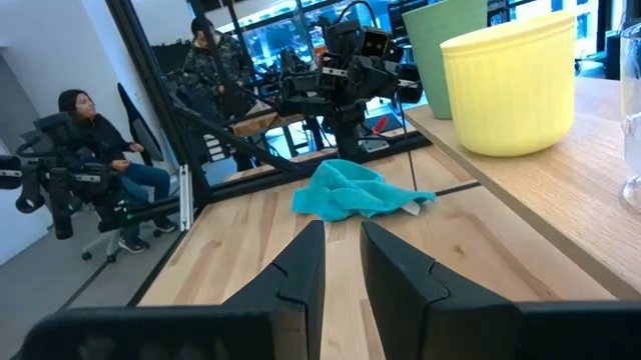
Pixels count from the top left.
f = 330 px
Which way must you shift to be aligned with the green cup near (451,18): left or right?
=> Right.
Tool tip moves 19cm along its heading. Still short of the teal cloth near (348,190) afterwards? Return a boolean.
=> true
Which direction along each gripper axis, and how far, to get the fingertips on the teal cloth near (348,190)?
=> Go 3.6cm to the right, 14.7cm down and 39.3cm forward.
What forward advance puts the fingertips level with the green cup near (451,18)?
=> Around 25.8cm to go.
